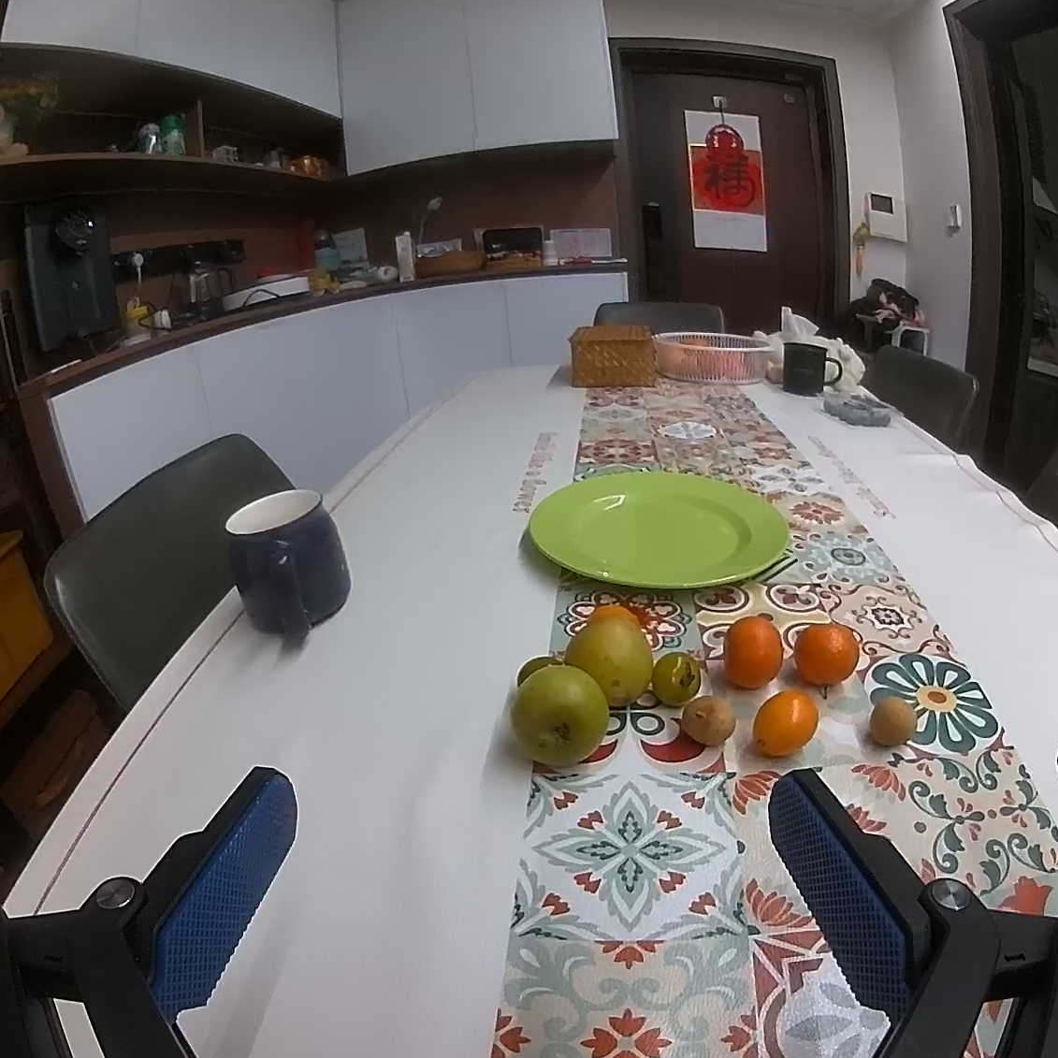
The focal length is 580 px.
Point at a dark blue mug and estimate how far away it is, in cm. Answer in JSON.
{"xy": [288, 571], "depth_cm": 36.1}
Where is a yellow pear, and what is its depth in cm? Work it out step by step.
Position in the image: (611, 659)
Opposite edges: (585, 623), (649, 684)
Size in the image = √((649 - 585)² + (684 - 623)²) = 88 px
Physical size ≈ 4.8 cm
Distance from the camera = focal length × physical size / size in the image = 580 × 4.8 / 88 = 31.6 cm
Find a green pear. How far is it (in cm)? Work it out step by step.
Position in the image: (559, 716)
Opposite edges: (559, 664), (559, 768)
Size in the image = 768 - 664 = 104 px
Physical size ≈ 5.1 cm
Distance from the camera = focal length × physical size / size in the image = 580 × 5.1 / 104 = 28.4 cm
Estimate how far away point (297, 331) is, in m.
1.34
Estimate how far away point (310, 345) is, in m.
1.42
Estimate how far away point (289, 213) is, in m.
1.79
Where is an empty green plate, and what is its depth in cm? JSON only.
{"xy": [658, 529], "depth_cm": 49.4}
